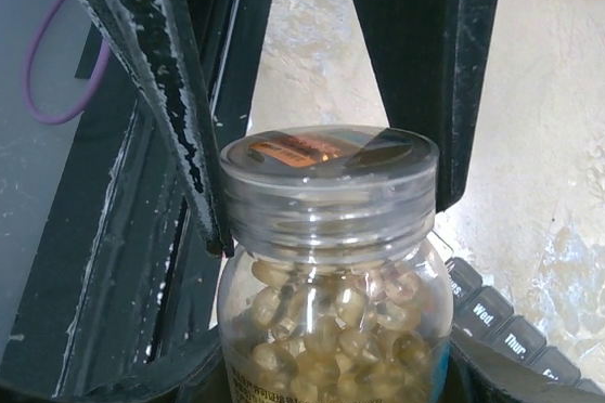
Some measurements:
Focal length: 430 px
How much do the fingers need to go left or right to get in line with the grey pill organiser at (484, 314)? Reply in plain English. Lining my fingers up with the grey pill organiser at (484, 314) takes a sideways move of 9.7 cm to the right.
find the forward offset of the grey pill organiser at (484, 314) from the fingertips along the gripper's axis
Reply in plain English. Projected onto the approach axis, the distance from the fingertips to the grey pill organiser at (484, 314) comes to 7.4 cm.
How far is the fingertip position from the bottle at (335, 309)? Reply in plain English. Distance from the claw tips to the bottle at (335, 309) is estimated at 7.4 cm.
